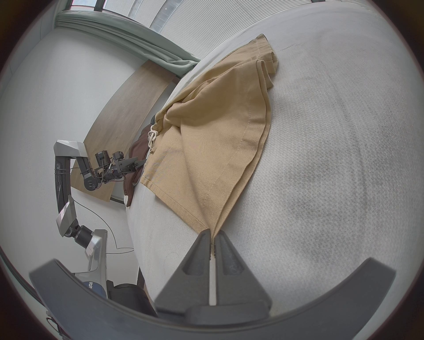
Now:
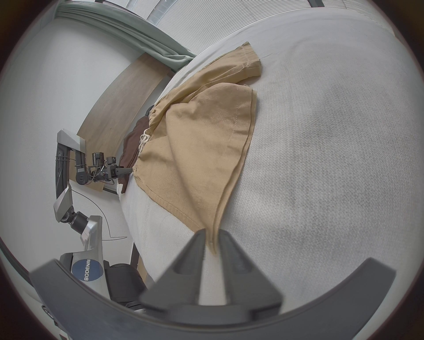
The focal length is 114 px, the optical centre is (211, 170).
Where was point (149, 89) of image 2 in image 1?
[155, 97]
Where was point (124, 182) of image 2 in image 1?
[129, 195]
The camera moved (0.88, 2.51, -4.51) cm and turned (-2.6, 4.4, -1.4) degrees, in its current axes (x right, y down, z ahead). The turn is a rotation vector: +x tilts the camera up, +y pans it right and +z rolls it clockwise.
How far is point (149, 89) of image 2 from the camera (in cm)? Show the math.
In image 1: (155, 97)
Lens distortion: too large to triangulate
Estimated depth ≈ 93.4 cm
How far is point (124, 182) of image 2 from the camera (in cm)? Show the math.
In image 1: (129, 195)
Lens distortion: too large to triangulate
Estimated depth ≈ 47.0 cm
